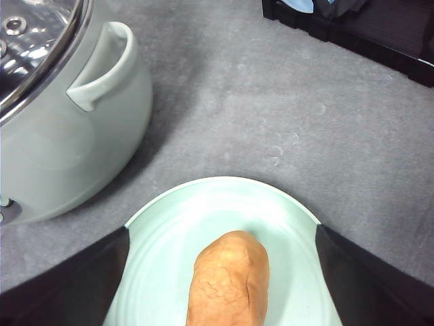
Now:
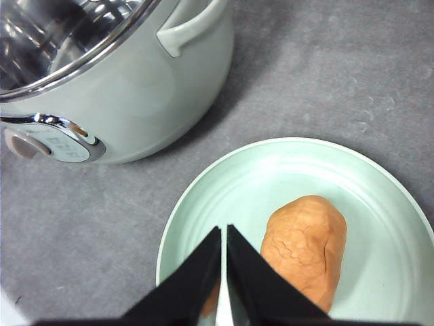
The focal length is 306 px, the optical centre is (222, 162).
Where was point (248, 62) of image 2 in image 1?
[169, 108]
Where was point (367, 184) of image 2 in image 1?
[283, 213]
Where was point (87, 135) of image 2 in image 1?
[0, 197]
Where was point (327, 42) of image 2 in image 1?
[238, 87]
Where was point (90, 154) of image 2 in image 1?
[4, 217]
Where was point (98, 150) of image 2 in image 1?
[13, 211]
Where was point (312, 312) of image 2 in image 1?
on the gripper
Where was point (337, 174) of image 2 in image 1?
[257, 207]
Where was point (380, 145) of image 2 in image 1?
[291, 175]
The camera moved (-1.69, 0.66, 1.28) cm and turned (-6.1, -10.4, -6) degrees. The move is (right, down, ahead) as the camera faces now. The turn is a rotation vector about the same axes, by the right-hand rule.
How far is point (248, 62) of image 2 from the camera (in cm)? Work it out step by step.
Same point in image 1: (169, 108)
Lens distortion: small
Without the rotation = (169, 108) rotated by (6.1, 10.4, 6) degrees = (232, 72)
Disparity in x = 232 - 248 = -16 px
Pixels from centre = 232 - 222 = 10 px
Depth = (focal length * move right - pixels from centre * move ahead) / disparity = (306 * (-1.69) - 10 * 1.28) / (-16) = (-517.14 - 12.8) / (-16) = -529.94 / (-16) = 33.1 cm
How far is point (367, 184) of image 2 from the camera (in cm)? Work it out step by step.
Same point in image 1: (283, 213)
Lens distortion: small
Without the rotation = (283, 213) rotated by (6.1, 10.4, 6) degrees = (338, 191)
Disparity in x = 338 - 367 = -29 px
Pixels from centre = 338 - 222 = 116 px
Depth = (focal length * move right - pixels from centre * move ahead) / disparity = (306 * (-1.69) - 116 * 1.28) / (-29) = (-517.14 - 148.48) / (-29) = -665.62 / (-29) = 23.0 cm
